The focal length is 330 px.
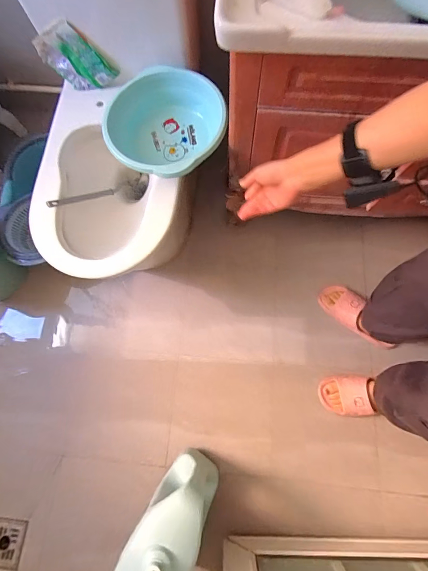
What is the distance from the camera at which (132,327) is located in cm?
115.0

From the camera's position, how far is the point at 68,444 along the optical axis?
1115 mm

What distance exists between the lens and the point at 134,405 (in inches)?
43.64

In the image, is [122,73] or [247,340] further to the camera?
[247,340]

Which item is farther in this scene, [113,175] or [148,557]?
[113,175]

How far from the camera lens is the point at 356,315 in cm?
105.0

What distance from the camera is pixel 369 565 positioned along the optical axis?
0.90 m

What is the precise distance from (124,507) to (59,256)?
720mm

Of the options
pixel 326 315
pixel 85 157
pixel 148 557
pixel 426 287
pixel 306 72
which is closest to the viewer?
pixel 306 72

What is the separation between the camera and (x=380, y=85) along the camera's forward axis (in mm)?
477

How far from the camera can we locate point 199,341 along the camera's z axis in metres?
1.12

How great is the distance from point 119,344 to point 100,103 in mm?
758

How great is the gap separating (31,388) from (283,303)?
853 millimetres

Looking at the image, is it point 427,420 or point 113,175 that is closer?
point 427,420

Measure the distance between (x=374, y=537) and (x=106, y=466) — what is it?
747mm

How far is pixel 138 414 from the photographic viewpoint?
43.32 inches

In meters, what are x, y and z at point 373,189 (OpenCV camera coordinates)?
(0.215, -0.134, 0.417)

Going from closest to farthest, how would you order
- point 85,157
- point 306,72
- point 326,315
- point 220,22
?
1. point 220,22
2. point 306,72
3. point 85,157
4. point 326,315

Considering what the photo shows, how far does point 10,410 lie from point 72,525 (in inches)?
14.38

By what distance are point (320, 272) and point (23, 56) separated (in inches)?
51.19

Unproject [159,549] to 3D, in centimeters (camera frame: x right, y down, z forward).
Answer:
(-10.1, 48.0, 74.7)

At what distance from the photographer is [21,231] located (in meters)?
1.04

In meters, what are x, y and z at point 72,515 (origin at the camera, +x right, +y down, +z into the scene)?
(-0.393, 0.608, 1.075)
